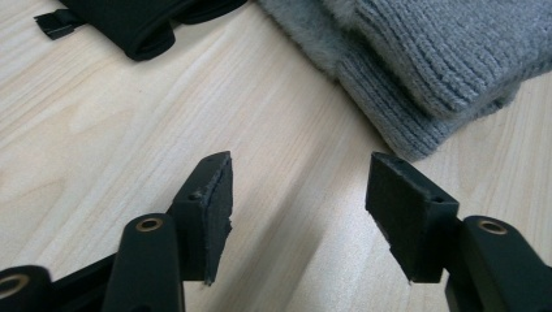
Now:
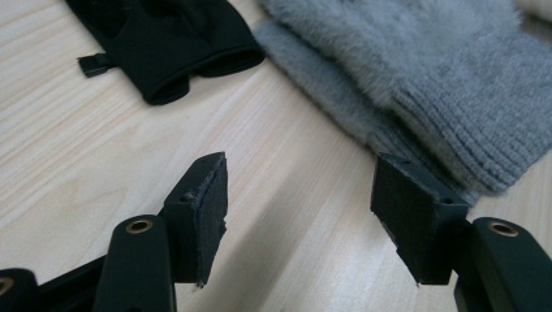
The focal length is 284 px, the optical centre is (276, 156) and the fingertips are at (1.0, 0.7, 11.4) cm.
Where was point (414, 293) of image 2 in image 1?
[406, 286]
